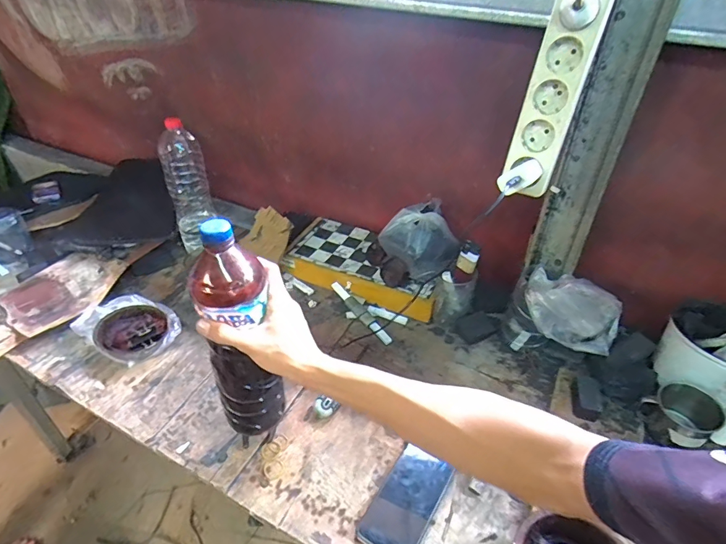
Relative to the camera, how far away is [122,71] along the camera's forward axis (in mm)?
1013

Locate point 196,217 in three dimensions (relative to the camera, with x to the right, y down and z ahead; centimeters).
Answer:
(-37.5, -12.4, 96.3)

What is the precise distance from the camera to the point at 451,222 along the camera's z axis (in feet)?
2.887

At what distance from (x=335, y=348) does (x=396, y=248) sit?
0.225 meters

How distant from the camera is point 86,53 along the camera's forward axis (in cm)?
104.0

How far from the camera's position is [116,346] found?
2.432 feet

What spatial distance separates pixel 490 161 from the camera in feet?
2.530

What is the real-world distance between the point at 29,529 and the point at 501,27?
5.570 feet

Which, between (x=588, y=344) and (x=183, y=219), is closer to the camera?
(x=588, y=344)

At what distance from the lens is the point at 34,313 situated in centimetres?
79.0

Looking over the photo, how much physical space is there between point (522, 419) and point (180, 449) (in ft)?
1.666

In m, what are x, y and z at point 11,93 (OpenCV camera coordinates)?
(-1.160, -0.588, 1.406)

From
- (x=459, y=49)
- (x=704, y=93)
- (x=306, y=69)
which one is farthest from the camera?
(x=306, y=69)

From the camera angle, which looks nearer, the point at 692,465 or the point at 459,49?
the point at 692,465

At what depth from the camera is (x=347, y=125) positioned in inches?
31.82

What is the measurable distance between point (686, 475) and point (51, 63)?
1.554 metres

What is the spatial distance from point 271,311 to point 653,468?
36.7 centimetres

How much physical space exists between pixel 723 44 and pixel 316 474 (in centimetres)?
75.6

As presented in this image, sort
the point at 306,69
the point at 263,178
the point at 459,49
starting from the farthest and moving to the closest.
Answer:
the point at 263,178 > the point at 306,69 > the point at 459,49

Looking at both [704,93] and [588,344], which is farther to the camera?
[588,344]

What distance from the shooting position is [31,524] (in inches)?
48.59

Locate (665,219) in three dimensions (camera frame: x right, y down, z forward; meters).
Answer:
(0.485, -0.084, 0.683)

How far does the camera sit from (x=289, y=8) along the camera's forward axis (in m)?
0.715
